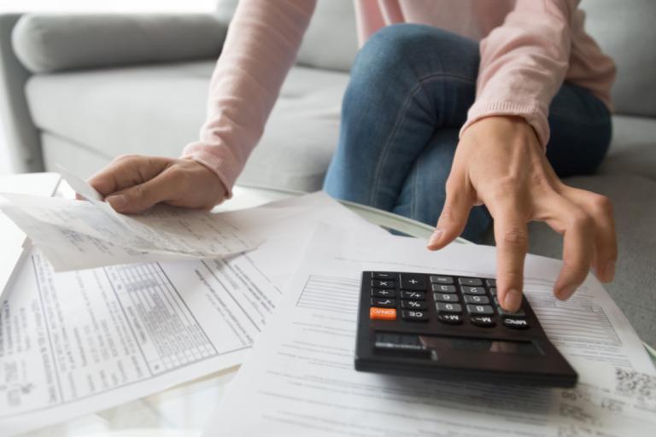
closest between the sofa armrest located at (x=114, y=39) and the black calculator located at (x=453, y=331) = The black calculator
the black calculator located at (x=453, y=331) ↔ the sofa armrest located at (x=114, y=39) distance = 119.4 cm
